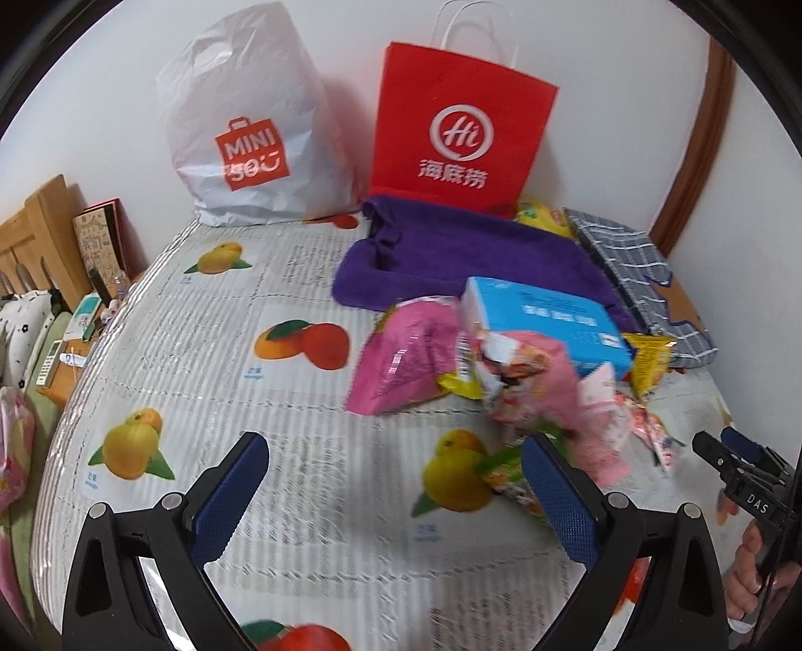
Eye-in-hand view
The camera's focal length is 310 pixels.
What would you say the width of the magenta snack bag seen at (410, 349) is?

6.4 centimeters

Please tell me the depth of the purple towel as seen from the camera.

38.0 centimeters

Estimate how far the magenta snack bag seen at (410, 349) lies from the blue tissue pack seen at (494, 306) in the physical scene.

8.3 centimeters

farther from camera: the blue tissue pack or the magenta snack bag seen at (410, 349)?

the blue tissue pack

